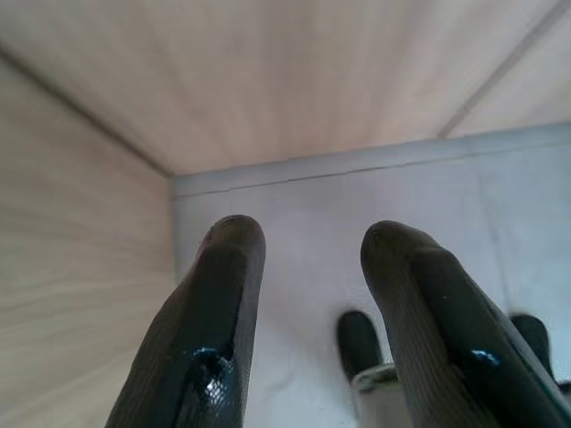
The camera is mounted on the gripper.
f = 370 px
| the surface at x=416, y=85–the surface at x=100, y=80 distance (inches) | 13.3 |
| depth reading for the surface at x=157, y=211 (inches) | 25.4 |
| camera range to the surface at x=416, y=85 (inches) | 17.0 |
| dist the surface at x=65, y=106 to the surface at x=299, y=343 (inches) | 19.2 |
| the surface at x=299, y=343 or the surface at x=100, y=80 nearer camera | surface at x=100, y=80 |
